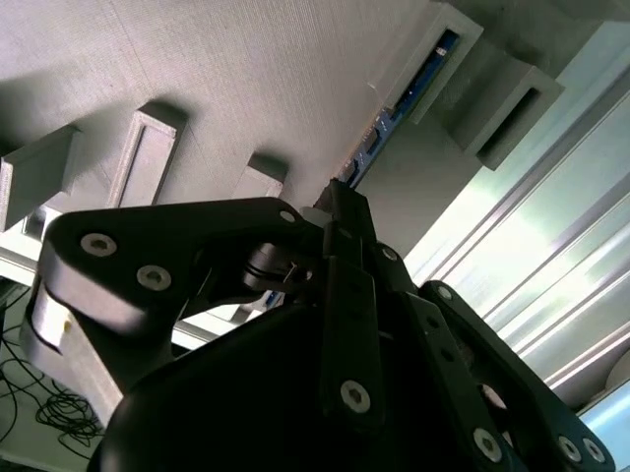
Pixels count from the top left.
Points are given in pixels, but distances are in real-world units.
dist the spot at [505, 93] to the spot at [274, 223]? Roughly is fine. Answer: 4 inches
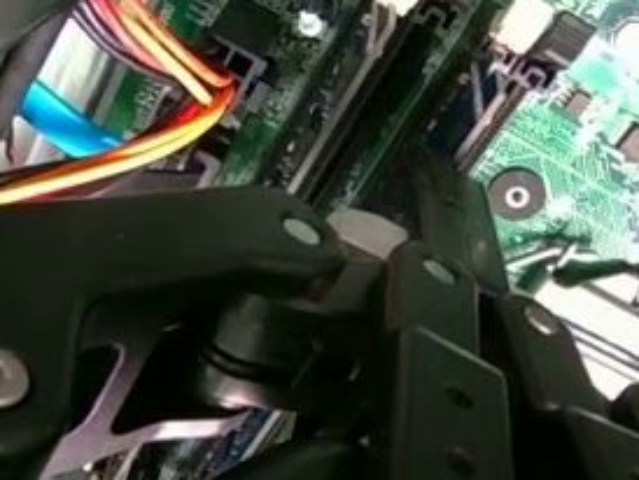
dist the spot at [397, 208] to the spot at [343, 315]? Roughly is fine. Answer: 2 inches
